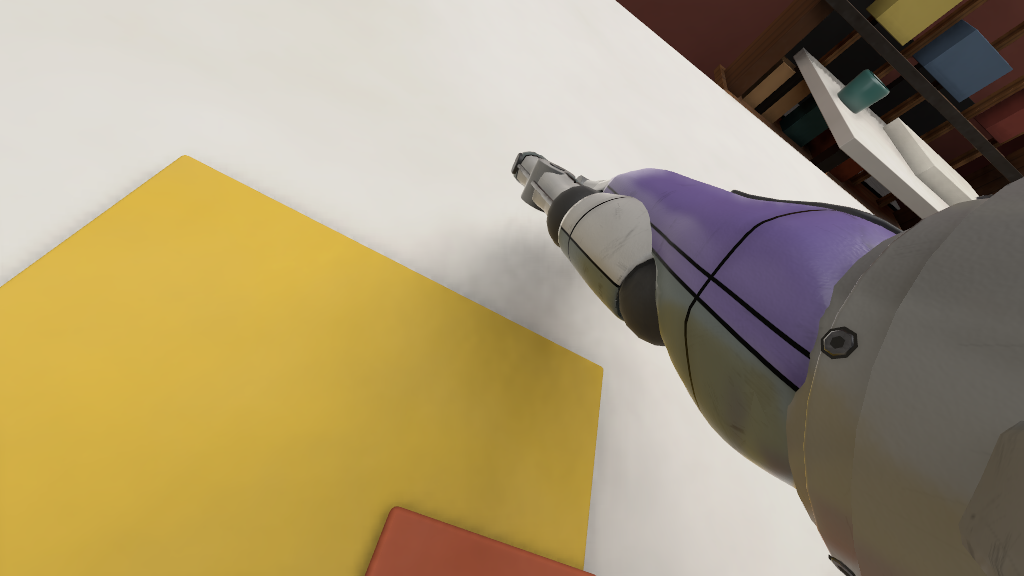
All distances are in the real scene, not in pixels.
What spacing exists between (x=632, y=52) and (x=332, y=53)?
16.71 inches

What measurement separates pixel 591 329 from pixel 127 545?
8.19 inches

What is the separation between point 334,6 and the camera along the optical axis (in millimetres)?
266

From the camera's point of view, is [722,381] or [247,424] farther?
[247,424]

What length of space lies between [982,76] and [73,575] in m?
2.332

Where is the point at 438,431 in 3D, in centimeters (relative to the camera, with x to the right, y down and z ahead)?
(-3.0, 5.8, 15.3)

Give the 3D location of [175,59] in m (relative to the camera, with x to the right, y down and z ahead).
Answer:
(-0.168, -0.114, 0.189)

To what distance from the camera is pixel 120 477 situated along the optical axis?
10.7cm

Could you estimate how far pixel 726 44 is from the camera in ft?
6.914

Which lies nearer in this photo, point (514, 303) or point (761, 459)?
point (761, 459)

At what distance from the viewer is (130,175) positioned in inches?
6.12

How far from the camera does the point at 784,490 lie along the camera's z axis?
0.821 ft

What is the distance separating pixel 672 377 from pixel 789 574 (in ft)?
0.404

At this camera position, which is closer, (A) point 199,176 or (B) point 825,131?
(A) point 199,176

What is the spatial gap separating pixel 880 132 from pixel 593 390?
6.056 feet

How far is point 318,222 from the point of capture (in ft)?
0.564

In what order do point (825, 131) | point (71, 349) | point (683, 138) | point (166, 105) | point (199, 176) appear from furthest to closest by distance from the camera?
point (825, 131)
point (683, 138)
point (166, 105)
point (199, 176)
point (71, 349)

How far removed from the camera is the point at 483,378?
0.173m

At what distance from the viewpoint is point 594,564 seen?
0.557 feet

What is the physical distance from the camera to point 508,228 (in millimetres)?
244

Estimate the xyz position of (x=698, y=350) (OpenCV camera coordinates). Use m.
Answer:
(0.033, 0.011, 0.066)

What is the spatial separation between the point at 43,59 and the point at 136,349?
14.5 cm

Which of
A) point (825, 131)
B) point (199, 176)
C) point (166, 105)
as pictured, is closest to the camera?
point (199, 176)
